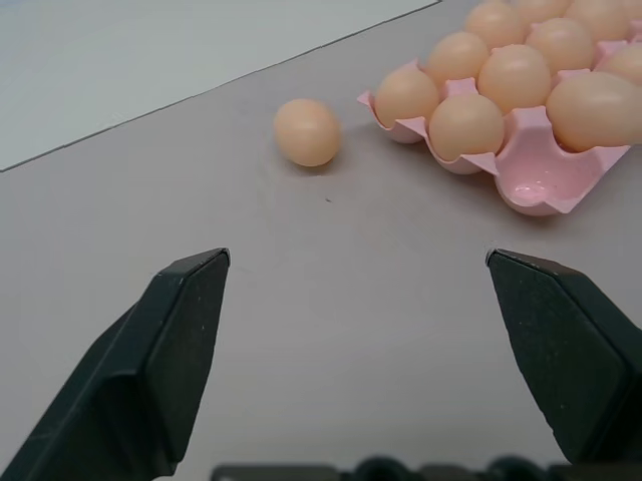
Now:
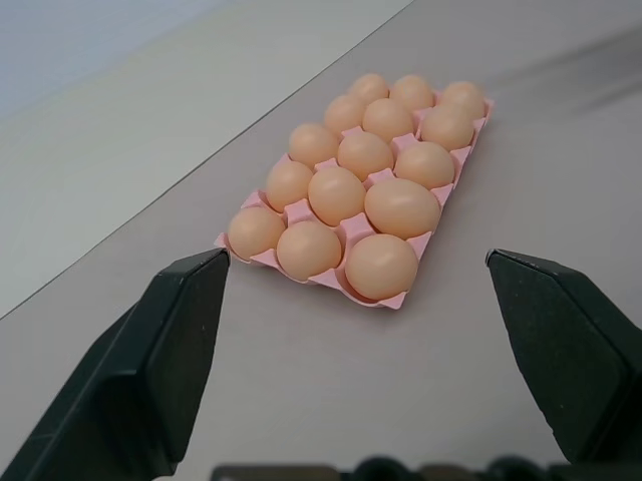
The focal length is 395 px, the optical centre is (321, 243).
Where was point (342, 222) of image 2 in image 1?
[514, 111]
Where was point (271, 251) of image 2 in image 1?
[422, 119]
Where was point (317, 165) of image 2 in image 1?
[496, 49]
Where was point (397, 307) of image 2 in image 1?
[566, 211]
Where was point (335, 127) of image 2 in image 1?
[525, 17]
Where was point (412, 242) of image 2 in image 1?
[600, 151]
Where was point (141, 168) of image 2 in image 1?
[286, 27]
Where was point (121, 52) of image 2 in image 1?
out of view
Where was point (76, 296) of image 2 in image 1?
[197, 122]
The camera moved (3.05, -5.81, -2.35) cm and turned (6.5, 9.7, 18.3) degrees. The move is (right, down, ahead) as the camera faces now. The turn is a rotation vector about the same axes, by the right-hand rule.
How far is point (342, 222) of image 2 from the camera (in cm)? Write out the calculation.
Same point in image 1: (514, 111)
Lens distortion: small
Without the rotation = (514, 111) rotated by (-6.5, -9.7, -18.3) degrees = (394, 126)
Disparity in y = 126 - 222 = -96 px
Pixels from centre = 126 - 243 = -117 px
Depth = (focal length * move down - pixels from centre * move ahead) / disparity = (395 * (-5.81) - (-117) * (-2.35)) / (-96) = (-2294.95 - 274.95) / (-96) = -2569.9 / (-96) = 26.8 cm
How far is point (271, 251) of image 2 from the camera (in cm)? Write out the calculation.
Same point in image 1: (422, 119)
Lens distortion: small
Without the rotation = (422, 119) rotated by (-6.5, -9.7, -18.3) degrees = (318, 154)
Disparity in y = 154 - 251 = -97 px
Pixels from centre = 154 - 243 = -89 px
Depth = (focal length * move down - pixels from centre * move ahead) / disparity = (395 * (-5.81) - (-89) * (-2.35)) / (-97) = (-2294.95 - 209.15) / (-97) = -2504.1 / (-97) = 25.8 cm
